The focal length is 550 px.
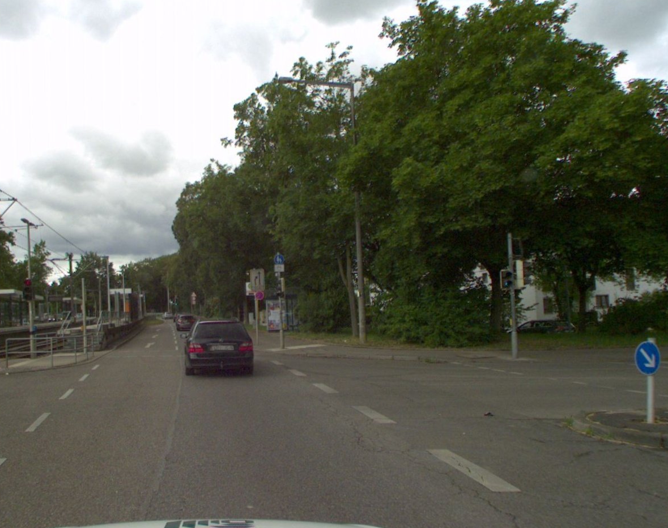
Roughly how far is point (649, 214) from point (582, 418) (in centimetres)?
1444

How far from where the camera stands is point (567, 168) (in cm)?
1836

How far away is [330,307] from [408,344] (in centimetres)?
807

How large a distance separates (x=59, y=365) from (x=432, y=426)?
12653 mm

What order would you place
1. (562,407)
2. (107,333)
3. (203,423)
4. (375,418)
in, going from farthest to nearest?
(107,333)
(562,407)
(375,418)
(203,423)

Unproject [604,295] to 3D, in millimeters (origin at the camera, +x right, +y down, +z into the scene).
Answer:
(20970, 2814, 51411)

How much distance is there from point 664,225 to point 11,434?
857 inches

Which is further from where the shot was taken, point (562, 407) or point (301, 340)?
point (301, 340)

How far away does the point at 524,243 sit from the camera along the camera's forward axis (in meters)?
21.4

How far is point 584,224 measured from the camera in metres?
20.6

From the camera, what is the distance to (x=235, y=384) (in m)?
11.7

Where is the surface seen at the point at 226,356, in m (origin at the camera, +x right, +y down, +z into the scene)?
(-2.60, 2.15, 12.73)

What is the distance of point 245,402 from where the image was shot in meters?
9.25

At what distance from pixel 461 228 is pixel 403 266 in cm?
445

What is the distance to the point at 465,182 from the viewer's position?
61.2 feet

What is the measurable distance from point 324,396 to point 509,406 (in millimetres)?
2939

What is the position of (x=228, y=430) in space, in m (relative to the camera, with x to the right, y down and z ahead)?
(-1.38, 2.12, 6.86)

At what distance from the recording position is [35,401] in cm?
889

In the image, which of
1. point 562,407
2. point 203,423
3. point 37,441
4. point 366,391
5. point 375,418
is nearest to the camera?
point 37,441

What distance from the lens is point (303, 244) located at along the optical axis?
27.0m

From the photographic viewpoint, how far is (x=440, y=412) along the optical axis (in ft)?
28.7

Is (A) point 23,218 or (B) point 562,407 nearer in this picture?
(B) point 562,407

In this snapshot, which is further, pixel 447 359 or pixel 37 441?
pixel 447 359
